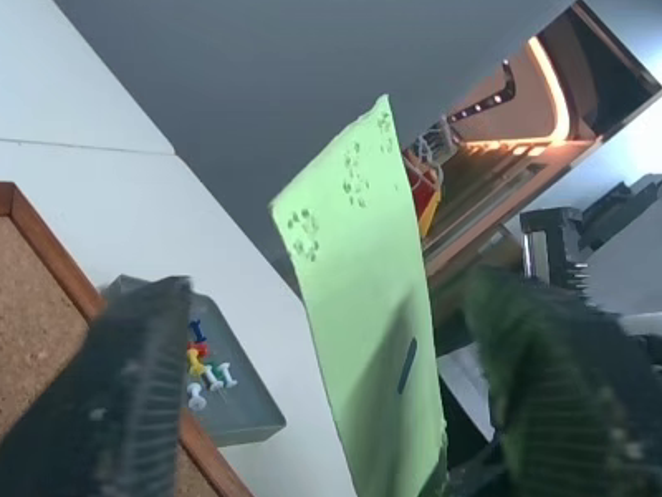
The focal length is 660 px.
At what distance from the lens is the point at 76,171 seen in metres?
0.398

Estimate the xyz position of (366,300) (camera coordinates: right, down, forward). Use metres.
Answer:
(0.005, 0.008, 0.098)

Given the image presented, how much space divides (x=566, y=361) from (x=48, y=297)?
0.778ft

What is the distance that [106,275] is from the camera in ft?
1.120

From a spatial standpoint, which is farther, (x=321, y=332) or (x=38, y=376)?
(x=38, y=376)

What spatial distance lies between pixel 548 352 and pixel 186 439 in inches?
8.80

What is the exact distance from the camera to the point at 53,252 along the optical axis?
0.923 ft

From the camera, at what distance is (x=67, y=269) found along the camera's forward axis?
0.281 metres

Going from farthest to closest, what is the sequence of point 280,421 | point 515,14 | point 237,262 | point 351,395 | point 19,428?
point 515,14 → point 237,262 → point 280,421 → point 351,395 → point 19,428

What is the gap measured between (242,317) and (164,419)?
39.5 cm

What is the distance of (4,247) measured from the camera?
263 millimetres

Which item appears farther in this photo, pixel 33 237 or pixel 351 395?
pixel 33 237

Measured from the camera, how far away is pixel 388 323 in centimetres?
10.6

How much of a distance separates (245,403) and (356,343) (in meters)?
0.278

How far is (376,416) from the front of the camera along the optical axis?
0.331 ft

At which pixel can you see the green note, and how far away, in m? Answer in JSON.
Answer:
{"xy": [366, 318], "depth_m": 0.098}

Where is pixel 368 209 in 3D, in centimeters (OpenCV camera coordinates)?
(0.5, -0.6, 10.0)

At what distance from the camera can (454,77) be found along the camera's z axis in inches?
34.49

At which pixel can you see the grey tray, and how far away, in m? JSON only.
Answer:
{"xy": [245, 414], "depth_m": 0.350}
